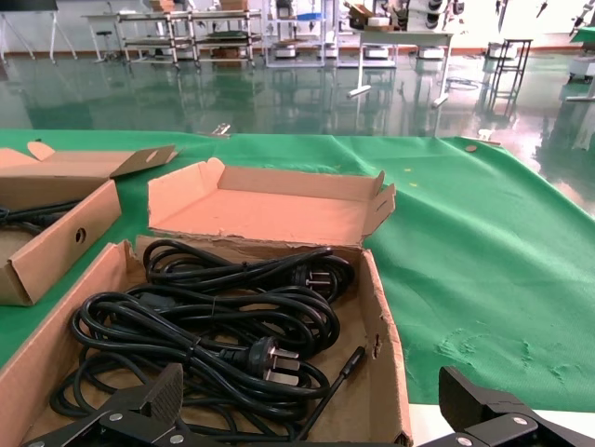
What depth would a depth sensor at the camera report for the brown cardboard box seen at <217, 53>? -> 174 inches
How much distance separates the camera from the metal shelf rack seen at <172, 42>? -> 170 inches
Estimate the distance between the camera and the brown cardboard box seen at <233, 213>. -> 18 inches
